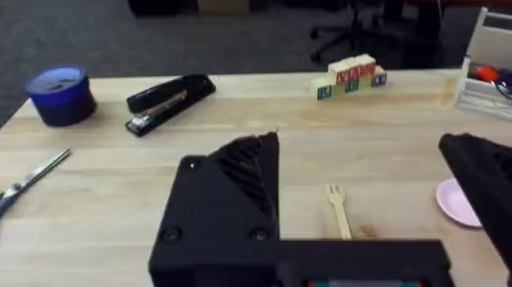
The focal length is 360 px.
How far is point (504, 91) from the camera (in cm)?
63.0
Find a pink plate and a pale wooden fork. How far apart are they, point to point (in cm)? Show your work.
Pink plate: pixel (452, 200), depth ≈ 48.9 cm
Pale wooden fork: pixel (333, 188), depth ≈ 51.3 cm
Gap across the image ≈ 16.0 cm
Depth gap = 51.3 − 48.9 = 2.4 cm
Straight-line distance = √(gap across the image² + depth gap²) = √(16.0² + 2.4²) = 16.2 cm
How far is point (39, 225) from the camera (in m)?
0.47
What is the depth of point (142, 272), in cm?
42.0
